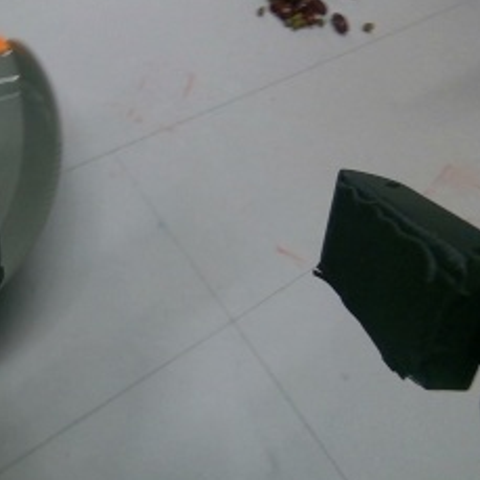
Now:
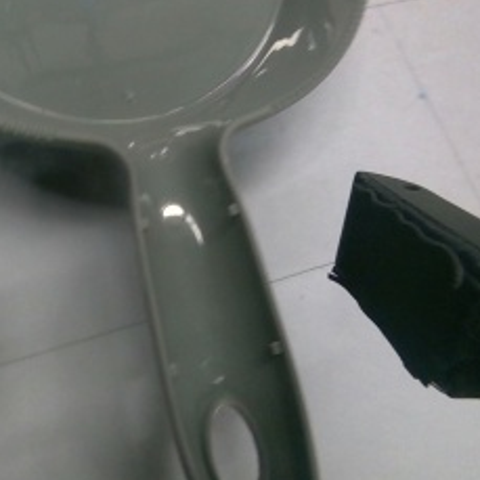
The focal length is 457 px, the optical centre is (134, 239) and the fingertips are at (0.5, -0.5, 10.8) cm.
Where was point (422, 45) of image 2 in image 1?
[154, 178]
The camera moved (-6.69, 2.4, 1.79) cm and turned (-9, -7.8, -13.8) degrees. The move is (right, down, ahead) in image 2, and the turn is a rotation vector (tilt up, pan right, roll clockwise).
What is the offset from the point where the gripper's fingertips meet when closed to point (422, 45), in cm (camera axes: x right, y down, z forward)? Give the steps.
Match in image 1: (154, 178)
Lens distortion: small
Corrected for the turn = (154, 178) rotated by (9, 7.8, 13.8) degrees = (242, 116)
Shift in x = 242 - 422 = -180 px
Pixels from centre = 242 - 134 = 108 px
Depth = (focal length * move right - pixels from centre * move ahead) / shift = (457 * (-6.69) - 108 * 1.79) / (-180) = (-3057.33 - 193.32) / (-180) = -3250.65 / (-180) = 18.1 cm
Right of the camera = (x - centre x) * depth / focal length = (422 - 134) * 18.1 / 457 = 11.4 cm
Down from the camera = (y - centre y) * depth / focal length = (45 - 239) * 18.1 / 457 = -7.7 cm
Offset = (right, down, depth) - fingertips = (11.4, -7.7, 18.1) - (0.5, -0.5, 10.8) = (10.9, -7.2, 7.3) cm
Between the fingers? no
